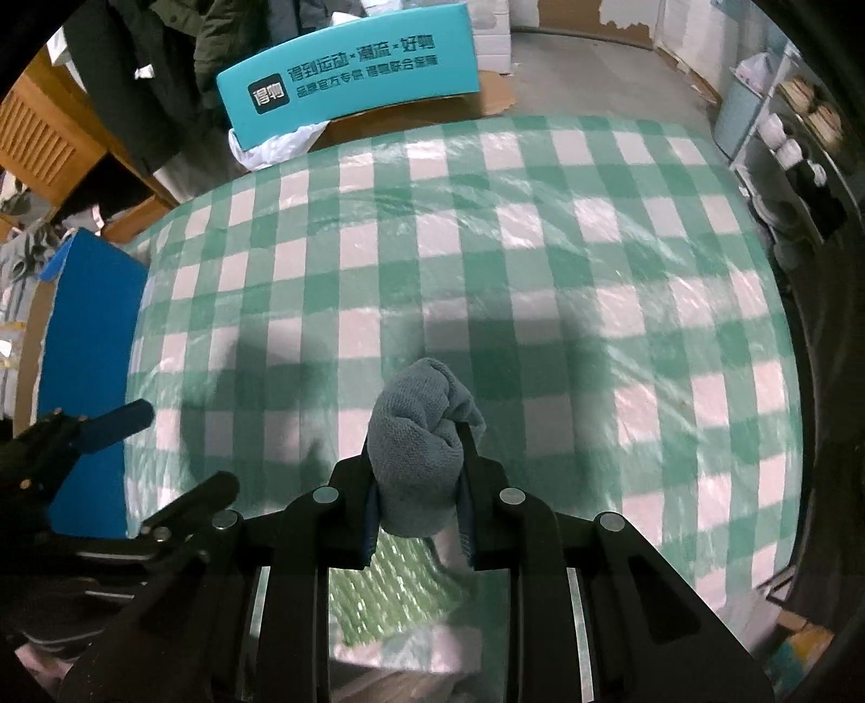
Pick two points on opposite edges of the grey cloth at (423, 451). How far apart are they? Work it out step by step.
True span ≈ 2.8 cm
Edges: (368, 430), (461, 465)
Span in the image = √((461 - 368)² + (465 - 430)²) = 99 px
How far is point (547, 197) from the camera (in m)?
0.21
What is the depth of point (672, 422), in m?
0.16
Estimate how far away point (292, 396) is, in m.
0.22
